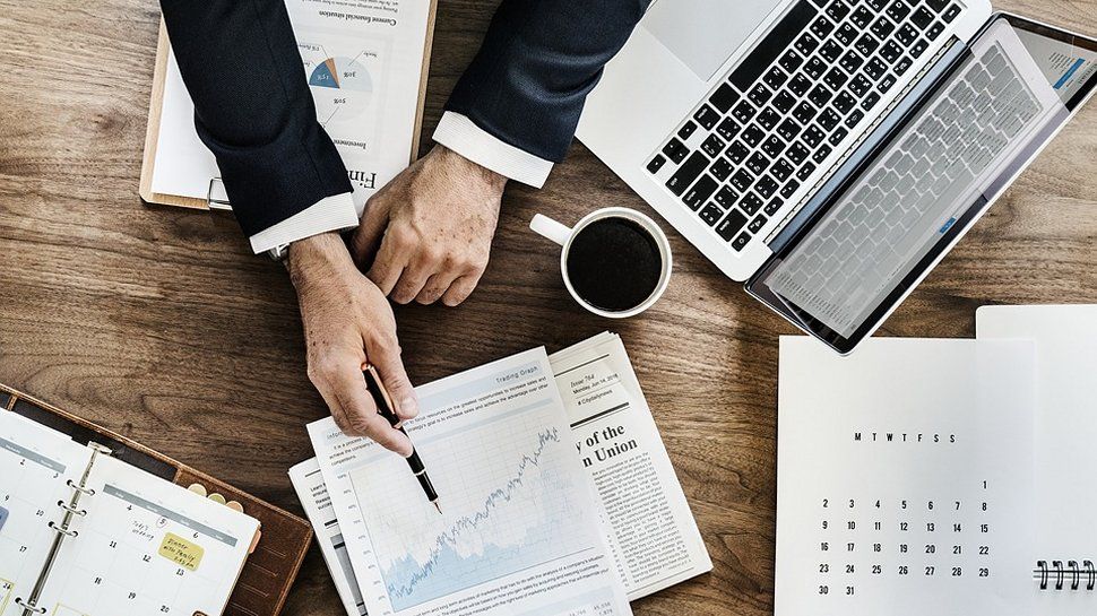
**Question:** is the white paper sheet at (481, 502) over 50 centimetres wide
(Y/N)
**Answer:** N

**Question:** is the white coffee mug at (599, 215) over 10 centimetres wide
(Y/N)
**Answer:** N

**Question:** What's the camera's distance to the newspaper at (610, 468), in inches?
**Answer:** About 41.6 inches

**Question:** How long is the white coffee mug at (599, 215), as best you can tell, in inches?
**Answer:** About 4.6 inches

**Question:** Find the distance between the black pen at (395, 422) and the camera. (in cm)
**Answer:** About 102.4 centimetres

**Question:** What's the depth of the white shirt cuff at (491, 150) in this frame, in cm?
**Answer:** About 101.7 centimetres

